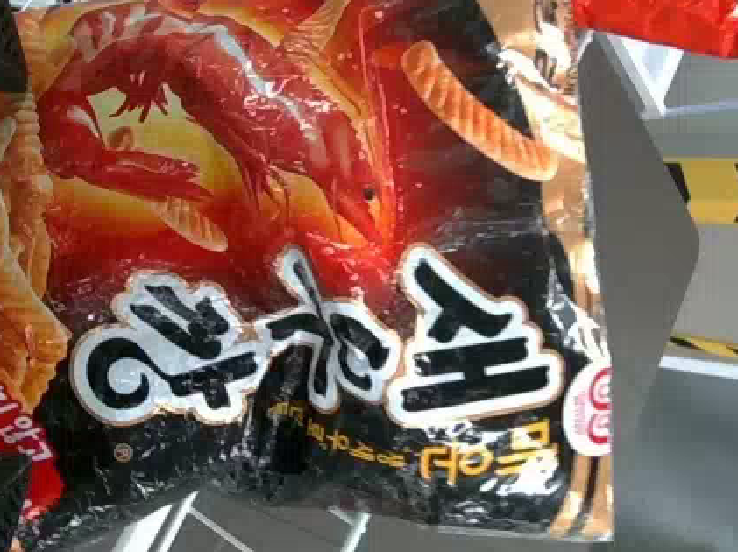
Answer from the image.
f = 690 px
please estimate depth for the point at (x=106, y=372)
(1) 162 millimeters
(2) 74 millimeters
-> (1)
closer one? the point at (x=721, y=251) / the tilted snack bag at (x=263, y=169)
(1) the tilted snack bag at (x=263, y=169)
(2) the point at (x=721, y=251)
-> (1)
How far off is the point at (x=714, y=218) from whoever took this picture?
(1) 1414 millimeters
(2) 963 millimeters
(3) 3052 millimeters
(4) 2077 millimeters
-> (1)
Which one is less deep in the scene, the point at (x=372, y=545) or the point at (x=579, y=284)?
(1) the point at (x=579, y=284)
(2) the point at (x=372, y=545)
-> (1)
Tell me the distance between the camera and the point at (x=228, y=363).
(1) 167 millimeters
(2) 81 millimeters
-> (1)
